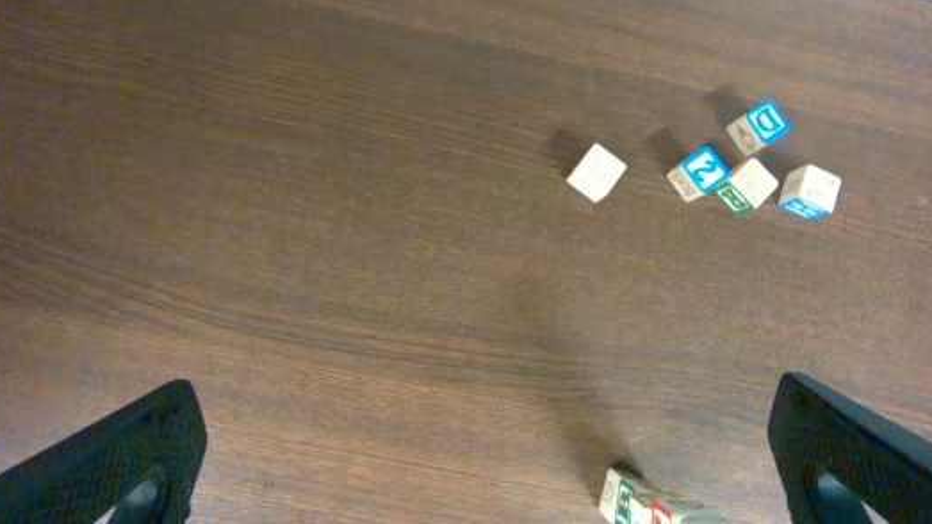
With the lone block at x=597, y=171 as the goal, is the required motion of the green-faced block at x=743, y=186 to the left or to the right in the image?
left

Is the lone block at x=597, y=171 too wide for the fingers, given they open to 1.6 cm? Answer yes or no.
yes

